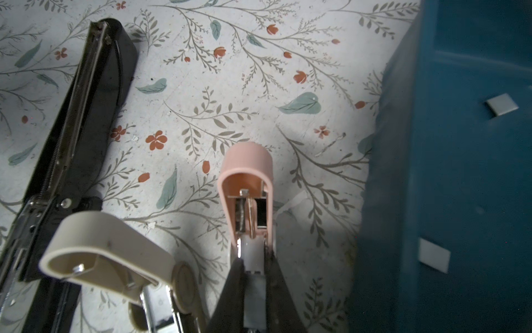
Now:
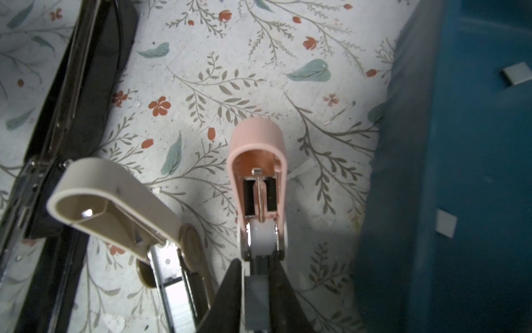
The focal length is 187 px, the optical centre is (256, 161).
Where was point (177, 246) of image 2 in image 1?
[169, 288]
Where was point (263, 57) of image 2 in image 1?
[255, 91]
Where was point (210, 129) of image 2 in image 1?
[205, 162]
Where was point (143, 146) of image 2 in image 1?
[139, 180]
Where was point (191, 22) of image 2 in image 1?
[187, 59]
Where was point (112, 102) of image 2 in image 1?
[111, 136]
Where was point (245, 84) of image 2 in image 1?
[239, 117]
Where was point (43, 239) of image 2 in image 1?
[38, 280]
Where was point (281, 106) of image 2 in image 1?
[274, 139]
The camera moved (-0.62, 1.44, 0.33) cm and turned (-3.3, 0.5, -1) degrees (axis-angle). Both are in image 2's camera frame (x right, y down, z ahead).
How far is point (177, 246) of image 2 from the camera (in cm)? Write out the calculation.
In image 1: (169, 288)
Lens distortion: small, but non-square pixels can throw off triangulation
Depth ≈ 10.0 cm
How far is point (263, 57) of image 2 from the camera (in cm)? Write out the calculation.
In image 1: (255, 91)
Lens distortion: small, but non-square pixels can throw off triangulation
Depth ≈ 15.2 cm
